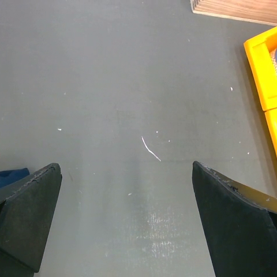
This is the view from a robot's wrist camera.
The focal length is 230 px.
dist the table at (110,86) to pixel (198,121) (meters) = 0.141
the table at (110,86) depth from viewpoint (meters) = 0.312
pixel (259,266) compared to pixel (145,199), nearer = pixel (259,266)
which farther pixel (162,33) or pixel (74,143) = pixel (162,33)
